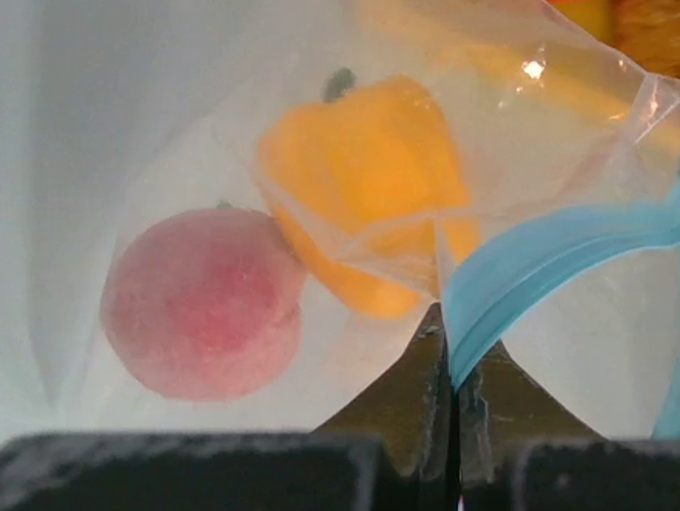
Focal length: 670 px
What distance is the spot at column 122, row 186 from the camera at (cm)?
32.6 cm
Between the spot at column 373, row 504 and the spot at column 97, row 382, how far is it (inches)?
12.2 in
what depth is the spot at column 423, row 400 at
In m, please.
0.090 m
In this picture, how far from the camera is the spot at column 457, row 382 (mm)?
97 mm
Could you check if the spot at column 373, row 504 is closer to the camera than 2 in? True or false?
true
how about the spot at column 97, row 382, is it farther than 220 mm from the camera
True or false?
true
